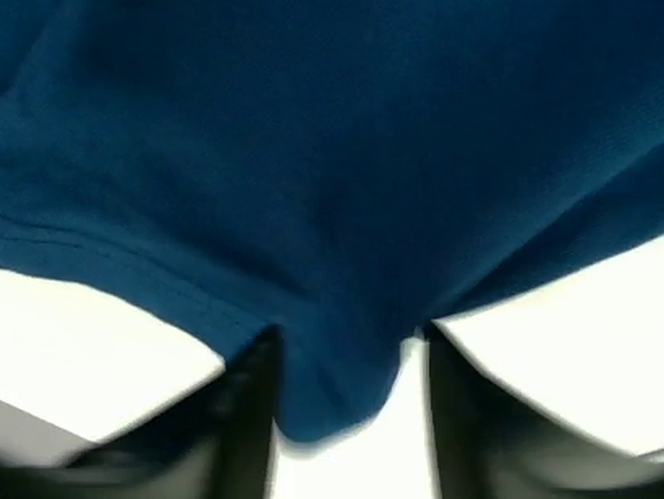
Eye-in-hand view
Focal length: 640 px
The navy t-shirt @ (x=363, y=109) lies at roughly 5 in from the camera.
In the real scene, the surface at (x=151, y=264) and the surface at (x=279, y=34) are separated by 3 in, point to point.
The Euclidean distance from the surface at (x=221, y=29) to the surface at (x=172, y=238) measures 2 in.
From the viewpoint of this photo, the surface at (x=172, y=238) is 6 in away.
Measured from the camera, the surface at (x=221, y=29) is 4 in away.
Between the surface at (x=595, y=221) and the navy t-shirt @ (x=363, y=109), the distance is 2 in.
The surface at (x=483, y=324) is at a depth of 6 in.
